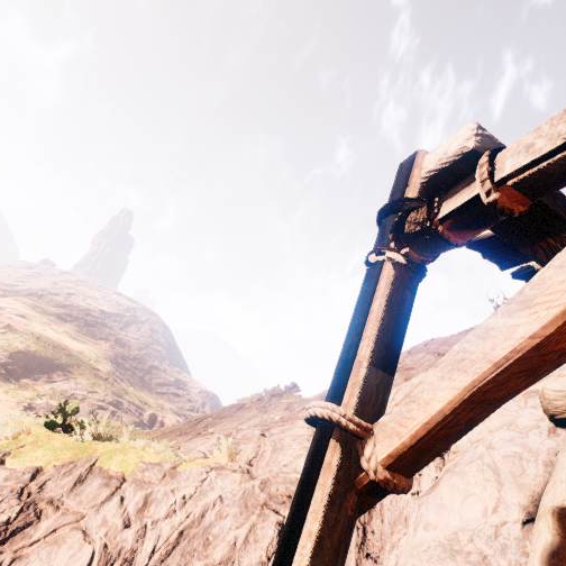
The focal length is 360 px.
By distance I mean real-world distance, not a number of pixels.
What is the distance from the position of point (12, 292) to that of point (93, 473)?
72154 millimetres

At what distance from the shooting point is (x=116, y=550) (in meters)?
3.15

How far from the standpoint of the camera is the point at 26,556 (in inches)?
113

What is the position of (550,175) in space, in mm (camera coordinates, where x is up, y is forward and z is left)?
(375, 1323, -952)

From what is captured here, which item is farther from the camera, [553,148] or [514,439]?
[514,439]

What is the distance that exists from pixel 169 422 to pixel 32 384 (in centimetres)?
1523

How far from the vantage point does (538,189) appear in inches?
54.6

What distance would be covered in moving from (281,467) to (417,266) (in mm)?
3801

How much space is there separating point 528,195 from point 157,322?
82307mm

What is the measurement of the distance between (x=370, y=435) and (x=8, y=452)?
4.37 m

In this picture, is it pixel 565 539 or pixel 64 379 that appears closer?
pixel 565 539

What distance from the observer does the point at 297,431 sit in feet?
18.1

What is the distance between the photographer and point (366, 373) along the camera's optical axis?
1693mm

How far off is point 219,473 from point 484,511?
2998 millimetres

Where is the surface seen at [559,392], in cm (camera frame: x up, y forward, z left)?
(-90, 290, -224)

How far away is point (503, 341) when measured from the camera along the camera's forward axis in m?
1.25

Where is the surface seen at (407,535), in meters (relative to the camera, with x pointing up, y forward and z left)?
(-2.21, 3.01, -1.08)

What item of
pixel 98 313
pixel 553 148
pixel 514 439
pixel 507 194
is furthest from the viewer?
pixel 98 313

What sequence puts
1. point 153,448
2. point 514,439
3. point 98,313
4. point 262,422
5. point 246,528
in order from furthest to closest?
point 98,313 → point 262,422 → point 153,448 → point 246,528 → point 514,439

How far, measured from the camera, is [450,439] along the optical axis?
1.40 metres

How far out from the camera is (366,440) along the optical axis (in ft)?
5.13

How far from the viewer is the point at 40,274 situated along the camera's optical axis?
74.4m

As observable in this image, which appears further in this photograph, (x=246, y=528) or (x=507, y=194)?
(x=246, y=528)
